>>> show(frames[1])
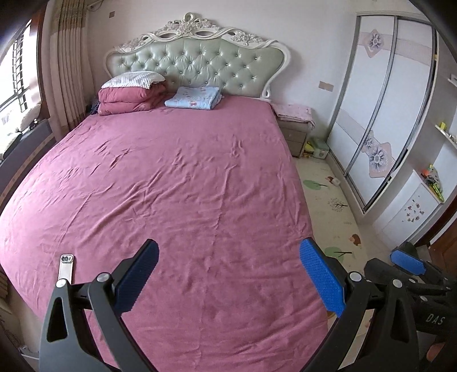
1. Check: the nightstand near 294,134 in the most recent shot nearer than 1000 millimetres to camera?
No.
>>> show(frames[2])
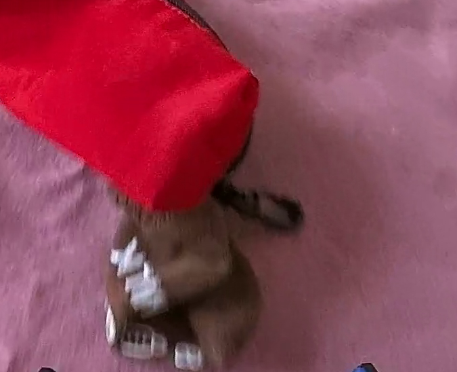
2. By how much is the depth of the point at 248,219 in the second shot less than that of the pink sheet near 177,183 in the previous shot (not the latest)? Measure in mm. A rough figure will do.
565 millimetres.
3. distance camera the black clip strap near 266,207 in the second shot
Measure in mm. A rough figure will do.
160 millimetres.
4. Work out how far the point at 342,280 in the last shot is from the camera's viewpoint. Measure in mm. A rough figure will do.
174 millimetres.
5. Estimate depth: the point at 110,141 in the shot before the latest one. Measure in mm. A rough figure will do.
960 millimetres.
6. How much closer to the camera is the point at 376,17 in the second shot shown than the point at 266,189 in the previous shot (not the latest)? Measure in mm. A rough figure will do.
528 millimetres.
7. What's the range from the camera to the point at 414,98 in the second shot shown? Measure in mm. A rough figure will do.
219 millimetres.
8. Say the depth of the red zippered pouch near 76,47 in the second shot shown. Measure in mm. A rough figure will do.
126 millimetres.
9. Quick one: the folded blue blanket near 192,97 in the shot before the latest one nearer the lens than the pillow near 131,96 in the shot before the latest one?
No.
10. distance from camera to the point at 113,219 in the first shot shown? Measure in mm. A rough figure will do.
565 millimetres.
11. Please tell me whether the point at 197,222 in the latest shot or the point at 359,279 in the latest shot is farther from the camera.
The point at 359,279 in the latest shot.
